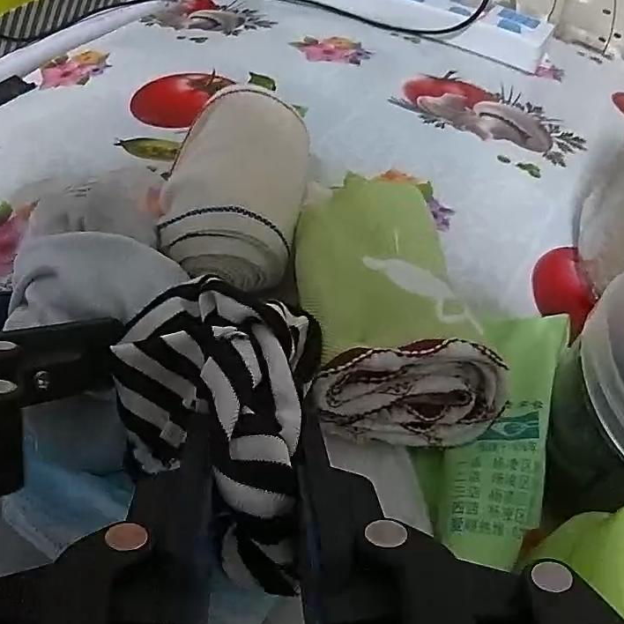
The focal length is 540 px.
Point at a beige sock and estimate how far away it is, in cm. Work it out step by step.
Pixel: (241, 196)
Endpoints: (170, 174), (304, 198)
Size in the image = sqrt((304 - 170)**2 + (198 - 174)**2) = 136 px
Physical size ~ 4.7 cm
Depth = focal length * physical size / size in the image = 540 * 4.7 / 136 = 18.7 cm
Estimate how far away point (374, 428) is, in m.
0.138
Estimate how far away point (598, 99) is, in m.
0.329
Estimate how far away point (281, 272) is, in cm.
17.8
